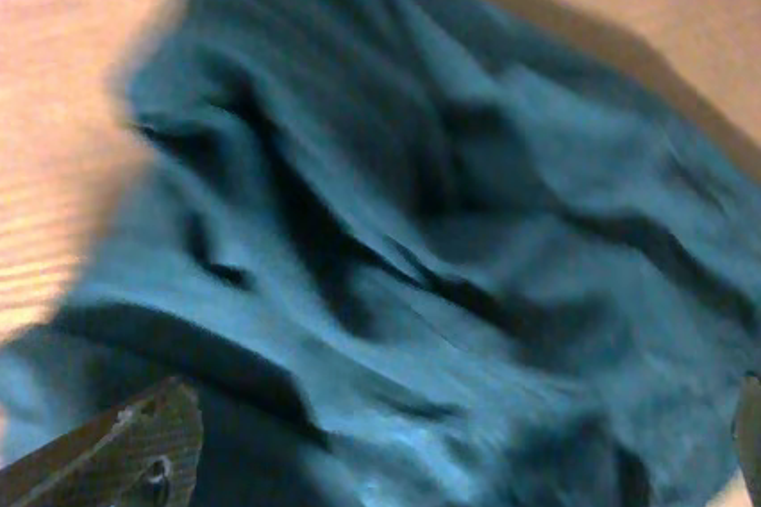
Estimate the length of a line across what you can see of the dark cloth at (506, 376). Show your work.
True span ≈ 28.6 cm
Edges: (146, 174), (713, 493)
Span in pixels = √((713 - 146)² + (493 - 174)²) = 651 px
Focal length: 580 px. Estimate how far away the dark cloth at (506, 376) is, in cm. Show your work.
Depth = focal length · true span / span in pixels = 580 · 28.6 / 651 = 25.5 cm
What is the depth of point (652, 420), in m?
0.256
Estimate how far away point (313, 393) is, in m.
0.260
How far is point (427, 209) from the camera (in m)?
0.240
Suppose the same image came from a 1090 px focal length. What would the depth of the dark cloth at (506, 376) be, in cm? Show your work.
Depth = focal length · true span / span in pixels = 1090 · 28.6 / 651 = 47.9 cm
